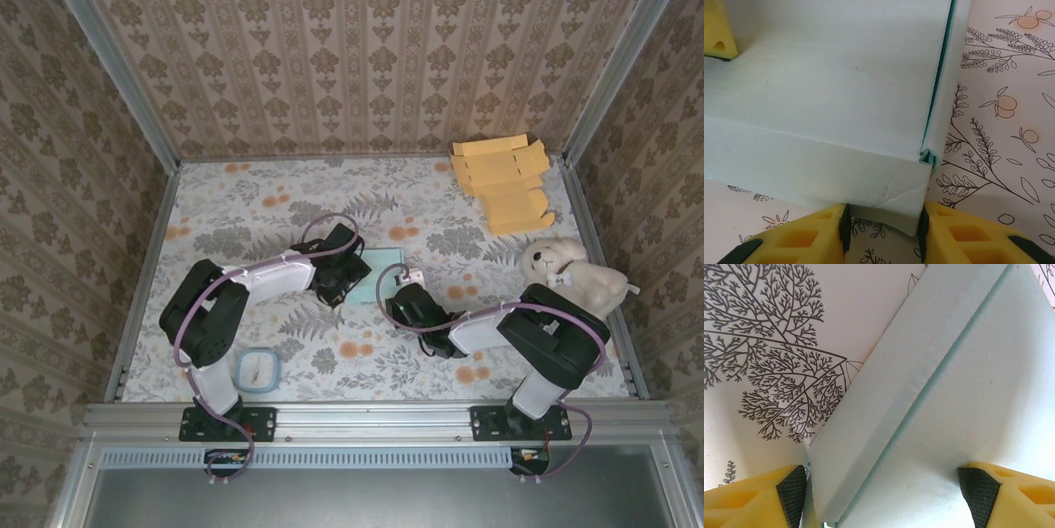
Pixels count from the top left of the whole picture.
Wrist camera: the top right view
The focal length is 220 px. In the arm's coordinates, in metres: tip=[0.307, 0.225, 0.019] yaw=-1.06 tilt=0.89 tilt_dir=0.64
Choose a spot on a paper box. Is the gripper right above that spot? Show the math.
Paper box: pixel (824, 82)
Going straight down, the gripper lands at: (883, 213)
Offset right in the picture ≈ -0.019 m
Offset up in the picture ≈ 0.048 m
Picture right, in the arm's axes = (cos(yaw), sin(yaw)) = (cos(-1.06), sin(-1.06)) = (0.489, -0.872)
Picture up, in the arm's axes = (-sin(yaw), cos(yaw)) = (0.872, 0.489)
Move = offset right × picture right + offset up × picture up = -0.019 × (0.489, -0.872) + 0.048 × (0.872, 0.489) = (0.033, 0.040) m
Goal = tip + move = (0.307, 0.225) + (0.033, 0.040) = (0.340, 0.265) m
Distance to move = √(0.033² + 0.040²) = 0.052 m
Lined up (within 0.02 m)? 0.052 ≥ 0.02, so no
